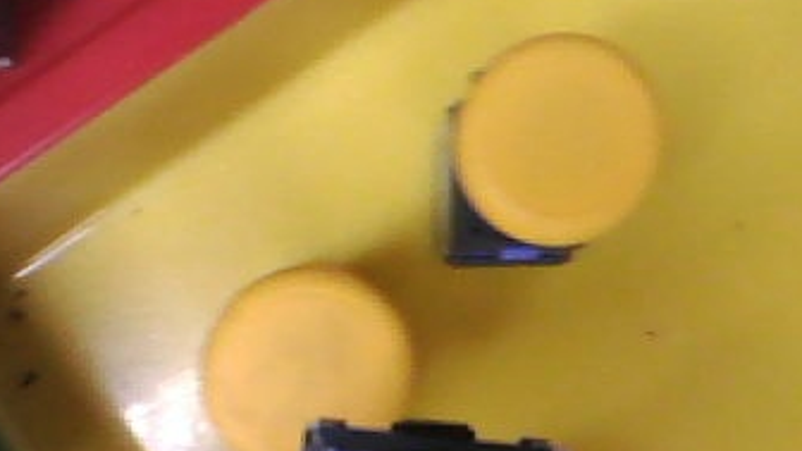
Does hugging the right side of the frame give less or more clearance from the yellow button @ (559,127) than hugging the left side?
=> Less.
Which way should the camera turn, right or left, for the yellow button @ (559,127) to still be visible after whatever is at the centre of the current view has left the frame?
=> Right.
